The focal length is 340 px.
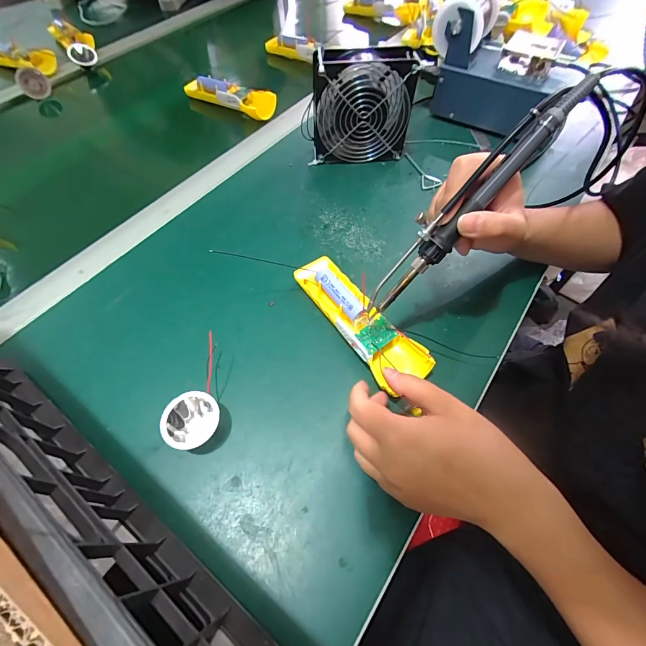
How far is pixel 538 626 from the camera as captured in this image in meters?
0.331

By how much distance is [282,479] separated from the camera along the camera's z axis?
0.901 ft

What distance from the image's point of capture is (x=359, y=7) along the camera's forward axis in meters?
0.709

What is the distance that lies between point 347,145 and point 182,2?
648mm

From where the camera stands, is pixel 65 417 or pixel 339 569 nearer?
pixel 339 569

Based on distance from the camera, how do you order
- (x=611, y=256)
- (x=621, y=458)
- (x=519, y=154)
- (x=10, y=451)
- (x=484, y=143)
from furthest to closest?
1. (x=484, y=143)
2. (x=611, y=256)
3. (x=621, y=458)
4. (x=519, y=154)
5. (x=10, y=451)

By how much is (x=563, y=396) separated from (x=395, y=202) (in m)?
0.287

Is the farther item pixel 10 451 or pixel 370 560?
pixel 370 560

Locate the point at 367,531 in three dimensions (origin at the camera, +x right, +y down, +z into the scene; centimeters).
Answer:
(3.4, 15.7, 25.8)

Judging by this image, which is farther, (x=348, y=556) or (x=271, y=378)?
(x=271, y=378)

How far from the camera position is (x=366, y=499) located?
0.880 ft

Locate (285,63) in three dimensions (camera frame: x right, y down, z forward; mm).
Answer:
(-71, -490, 647)

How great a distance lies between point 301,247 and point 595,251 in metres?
0.307

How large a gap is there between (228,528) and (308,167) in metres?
0.431

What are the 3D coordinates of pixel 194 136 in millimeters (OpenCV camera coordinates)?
(-385, -559, 1026)

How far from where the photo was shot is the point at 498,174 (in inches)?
9.41

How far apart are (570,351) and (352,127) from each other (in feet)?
1.180

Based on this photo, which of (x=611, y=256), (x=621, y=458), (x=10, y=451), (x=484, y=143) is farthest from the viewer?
(x=484, y=143)

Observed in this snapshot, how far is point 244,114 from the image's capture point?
54.6 centimetres

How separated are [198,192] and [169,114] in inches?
26.88

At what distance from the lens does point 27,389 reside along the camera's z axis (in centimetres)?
29.9

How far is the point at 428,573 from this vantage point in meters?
0.377

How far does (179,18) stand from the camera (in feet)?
2.391
